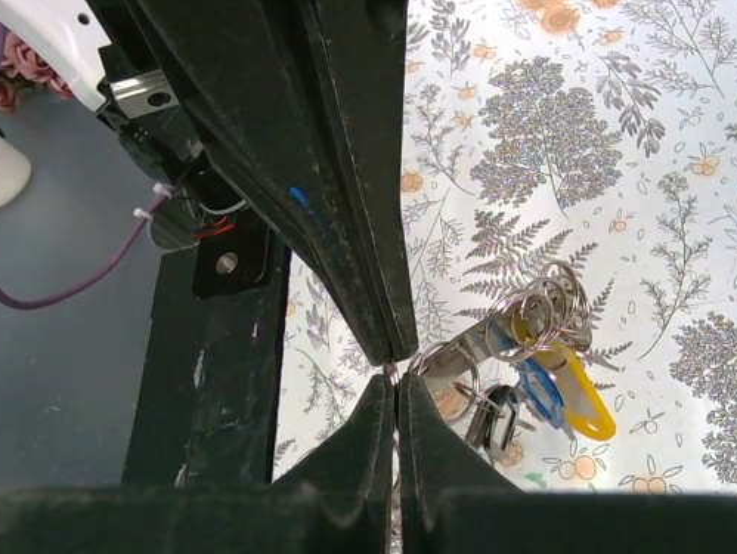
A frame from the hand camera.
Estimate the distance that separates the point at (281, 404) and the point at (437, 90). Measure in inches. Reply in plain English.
They're about 11.2in apart.
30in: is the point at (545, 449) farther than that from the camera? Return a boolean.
False
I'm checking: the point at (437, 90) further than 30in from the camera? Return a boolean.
False
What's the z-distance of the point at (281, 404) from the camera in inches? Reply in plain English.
Roughly 15.8in from the viewpoint.
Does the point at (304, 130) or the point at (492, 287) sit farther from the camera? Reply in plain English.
It's the point at (492, 287).
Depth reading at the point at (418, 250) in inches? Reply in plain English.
16.5in from the camera.
